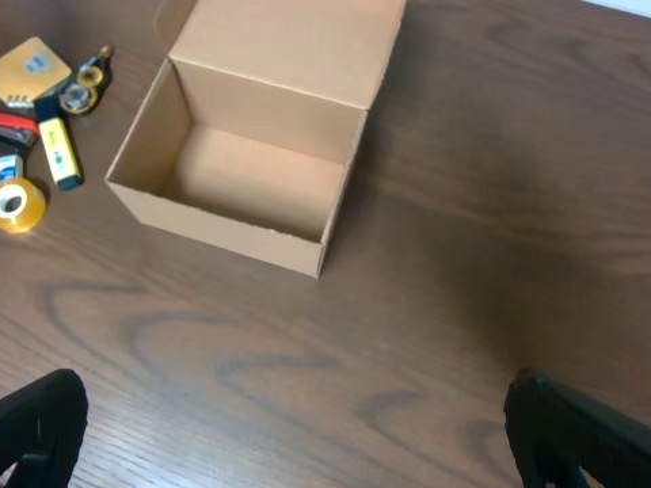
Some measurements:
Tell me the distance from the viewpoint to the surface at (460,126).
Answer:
50.5 centimetres
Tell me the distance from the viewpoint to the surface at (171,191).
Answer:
45.5 centimetres
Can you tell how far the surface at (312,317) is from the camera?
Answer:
42.4 centimetres
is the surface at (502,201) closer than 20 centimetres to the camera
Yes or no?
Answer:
no
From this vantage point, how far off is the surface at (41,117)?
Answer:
45.7 centimetres
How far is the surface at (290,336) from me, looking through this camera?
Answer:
41.7 centimetres
